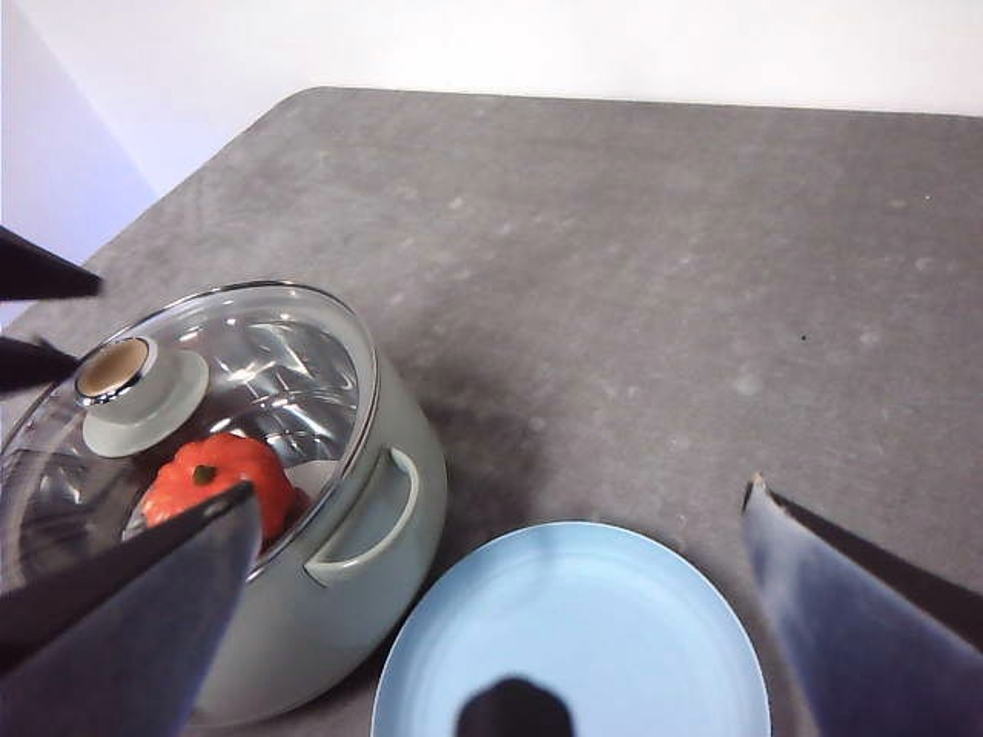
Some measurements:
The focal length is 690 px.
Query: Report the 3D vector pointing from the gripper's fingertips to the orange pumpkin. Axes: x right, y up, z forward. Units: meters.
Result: -0.170, -0.031, 0.271
